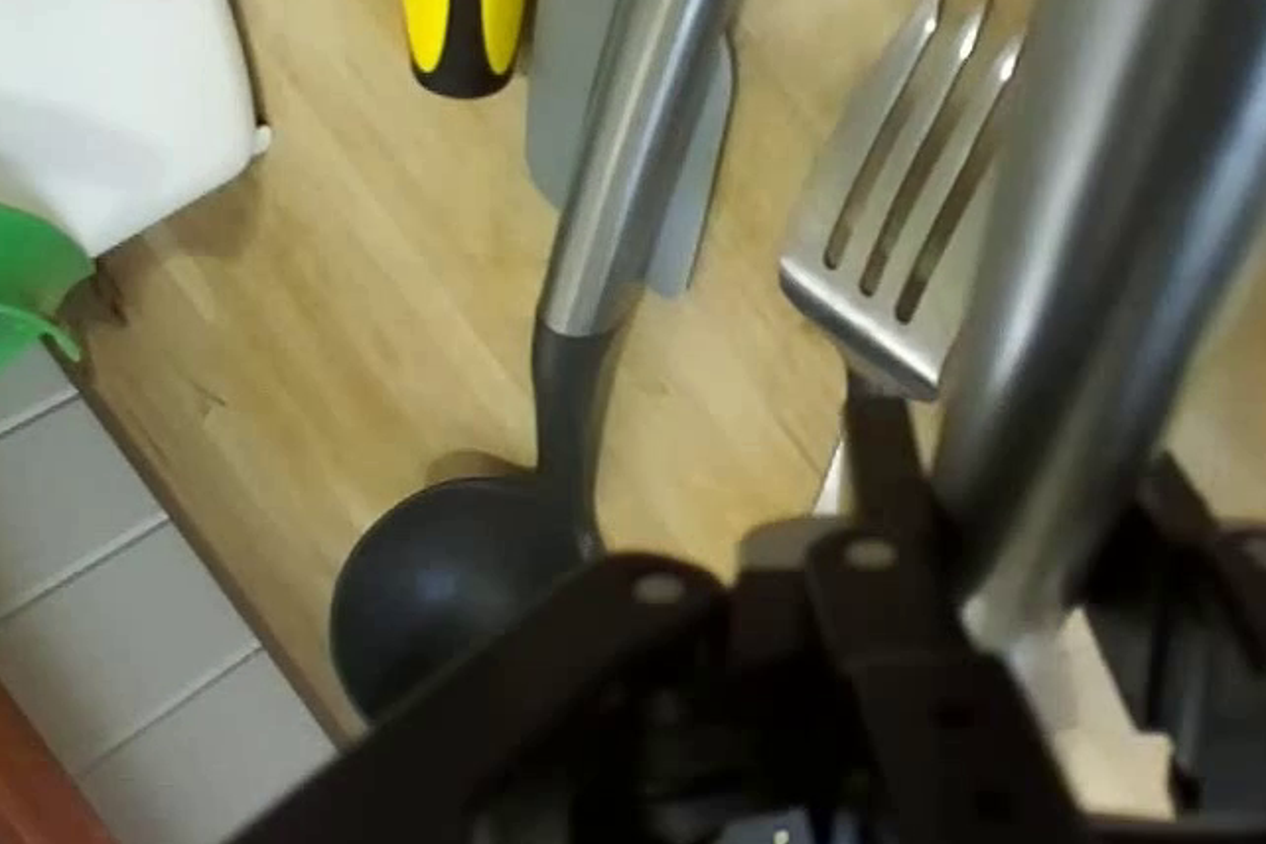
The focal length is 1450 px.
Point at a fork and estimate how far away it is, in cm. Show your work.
Location: (880, 253)
Edge pixels: (849, 364), (943, 23)
Size in pixels = sqrt((943 - 849)^2 + (364 - 23)^2) = 354 px
True size ≈ 7.0 cm
Depth = focal length * true size / size in pixels = 1450 * 7.0 / 354 = 28.7 cm
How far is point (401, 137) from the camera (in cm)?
40.3
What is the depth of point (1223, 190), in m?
0.10
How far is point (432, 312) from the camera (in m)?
0.43
